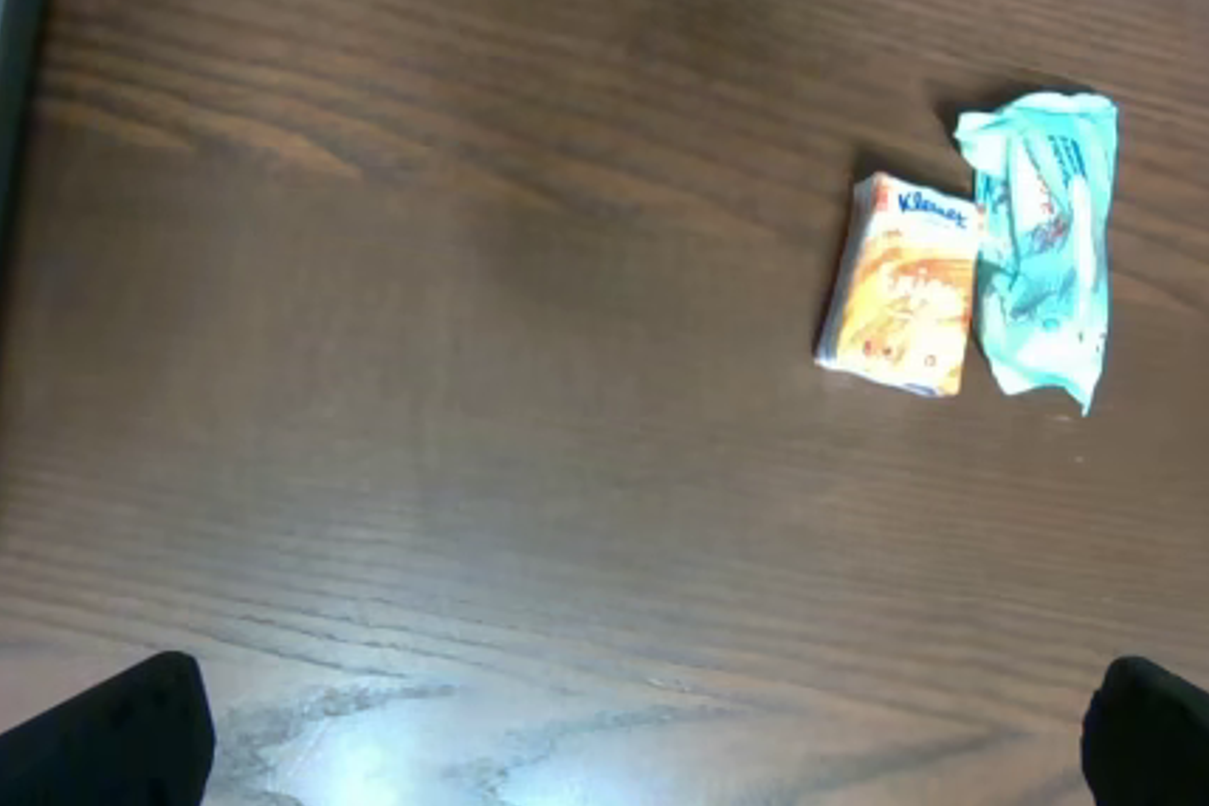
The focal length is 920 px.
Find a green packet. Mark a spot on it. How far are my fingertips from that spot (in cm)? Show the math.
Where the fingertips would meet: at (637, 708), depth ≈ 9.5 cm
Green packet: at (1038, 147), depth ≈ 33.6 cm
Forward = object depth − fingertip depth = 33.6 − 9.5 = 24.1 cm
Right of the fingertips ≈ 14.5 cm
Down from the fingertips ≈ -12.1 cm
Total distance = √(forward² + right² + down²) = √(24.1² + 14.5² + (-12.1)²) = 30.6 cm
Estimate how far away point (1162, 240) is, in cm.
38.5
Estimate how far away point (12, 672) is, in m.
0.315
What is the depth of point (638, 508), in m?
0.348
